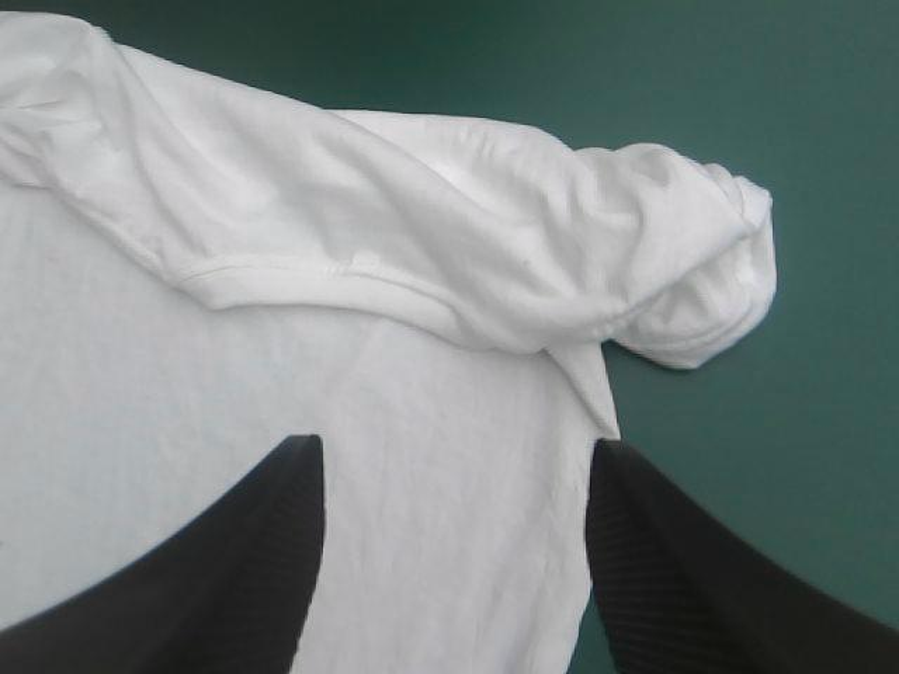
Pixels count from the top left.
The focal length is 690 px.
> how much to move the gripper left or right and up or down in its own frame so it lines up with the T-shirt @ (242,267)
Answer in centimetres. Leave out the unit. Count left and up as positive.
(11.3, -4.1)
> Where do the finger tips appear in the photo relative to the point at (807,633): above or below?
above
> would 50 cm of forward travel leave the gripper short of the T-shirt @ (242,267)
no
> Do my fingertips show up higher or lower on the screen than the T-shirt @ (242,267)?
lower
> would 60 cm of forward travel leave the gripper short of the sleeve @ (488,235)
no
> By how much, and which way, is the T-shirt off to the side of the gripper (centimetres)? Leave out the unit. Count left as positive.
11.3
